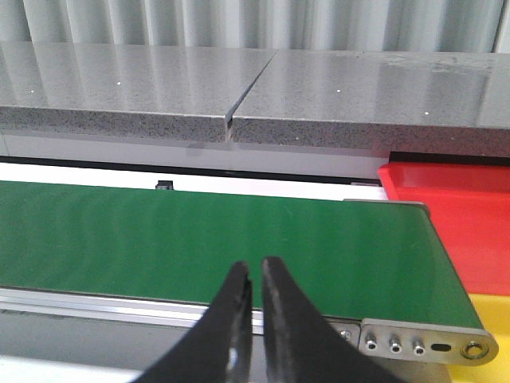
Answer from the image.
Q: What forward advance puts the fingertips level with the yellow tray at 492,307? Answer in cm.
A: Around 16.8 cm.
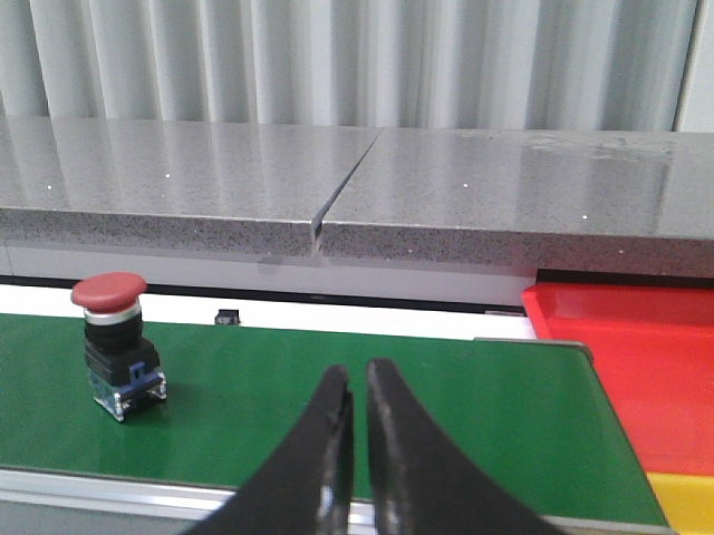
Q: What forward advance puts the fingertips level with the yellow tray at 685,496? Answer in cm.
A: Around 15.2 cm.
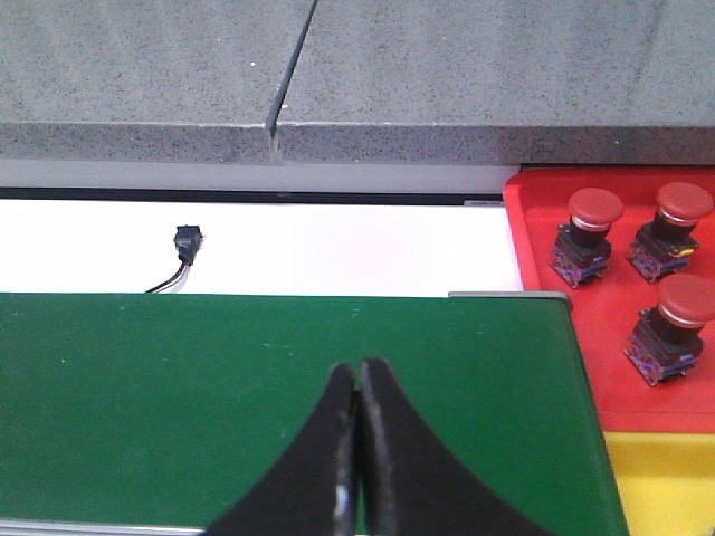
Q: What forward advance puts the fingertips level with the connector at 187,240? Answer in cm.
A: Around 36.2 cm.
